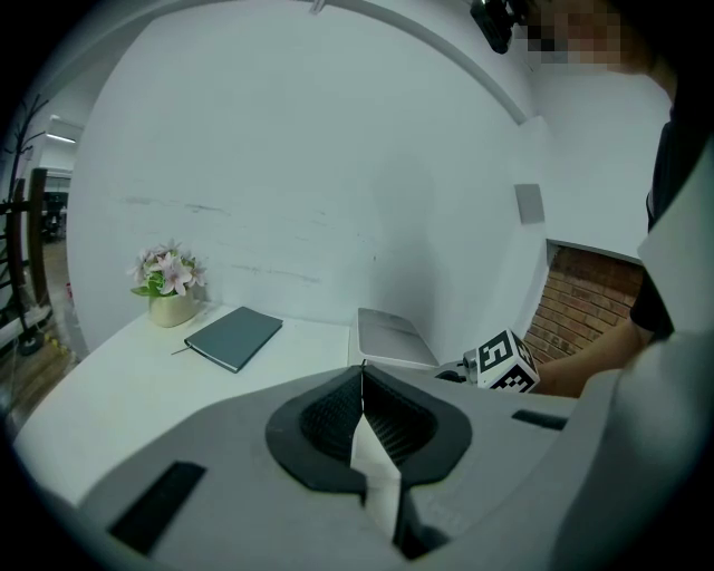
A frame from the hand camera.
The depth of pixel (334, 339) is 0.49 metres.
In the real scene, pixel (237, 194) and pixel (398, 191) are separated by 0.50 metres, point to point.
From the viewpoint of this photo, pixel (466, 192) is 0.58 metres away.
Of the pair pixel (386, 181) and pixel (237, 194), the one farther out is pixel (386, 181).
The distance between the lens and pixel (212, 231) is 0.39 metres.
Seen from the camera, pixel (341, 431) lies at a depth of 0.07 metres.
